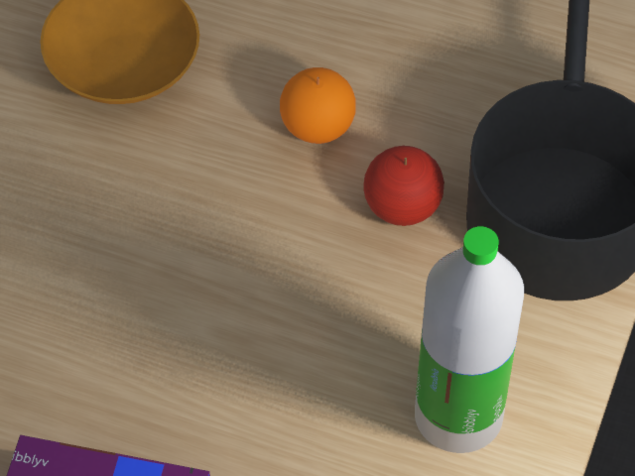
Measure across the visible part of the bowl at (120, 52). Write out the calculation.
True span: about 16.6 cm
Endpoints: (42, 52), (195, 52)
Span in the image = 195 - 42 = 153 px
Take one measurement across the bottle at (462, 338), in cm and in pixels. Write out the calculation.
True span: about 8.6 cm
Endpoints: (422, 335), (515, 344)
Span in the image = sqrt((515 - 422)^2 + (344 - 335)^2) = 93 px
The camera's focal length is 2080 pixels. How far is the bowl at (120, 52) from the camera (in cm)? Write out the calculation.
Distance = focal length * true span / span in the image = 2080 * 16.6 / 153 = 225.7 cm
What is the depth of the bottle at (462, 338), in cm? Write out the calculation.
Distance = focal length * true span / span in the image = 2080 * 8.6 / 93 = 192.3 cm
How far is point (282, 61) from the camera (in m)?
2.301
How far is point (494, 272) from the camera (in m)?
1.818
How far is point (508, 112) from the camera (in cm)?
215.4
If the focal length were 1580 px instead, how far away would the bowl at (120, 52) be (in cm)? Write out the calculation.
Distance = focal length * true span / span in the image = 1580 * 16.6 / 153 = 171.4 cm
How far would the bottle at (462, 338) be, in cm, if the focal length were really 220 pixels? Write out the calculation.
Distance = focal length * true span / span in the image = 220 * 8.6 / 93 = 20.3 cm
